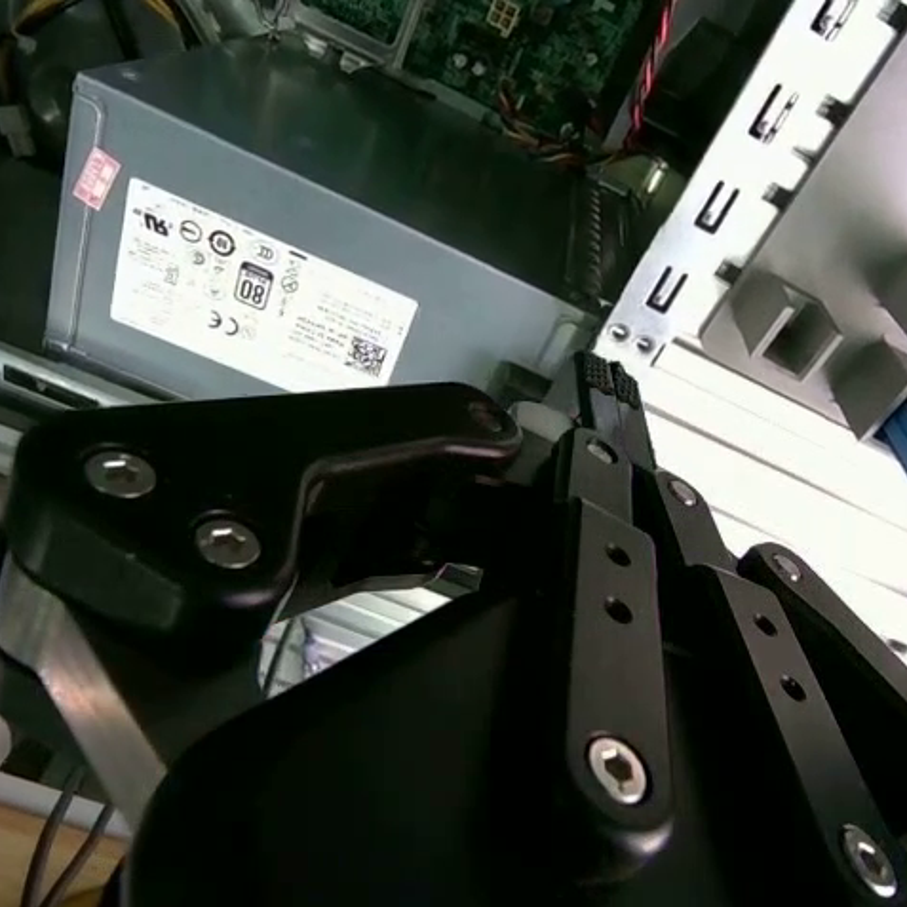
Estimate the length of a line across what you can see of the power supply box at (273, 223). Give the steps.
True size ≈ 15.4 cm
Opposite edges: (63, 199), (615, 262)
Apparent size = sqrt((615 - 63)^2 + (262 - 199)^2) = 556 px
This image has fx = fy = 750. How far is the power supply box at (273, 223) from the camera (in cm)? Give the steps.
Distance from the camera = focal length * true size / apparent size = 750 * 15.4 / 556 = 20.8 cm
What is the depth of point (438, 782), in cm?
6.5
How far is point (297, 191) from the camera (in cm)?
18.7
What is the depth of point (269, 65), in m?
0.242
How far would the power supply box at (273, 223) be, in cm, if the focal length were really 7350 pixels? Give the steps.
Distance from the camera = focal length * true size / apparent size = 7350 * 15.4 / 556 = 203.6 cm
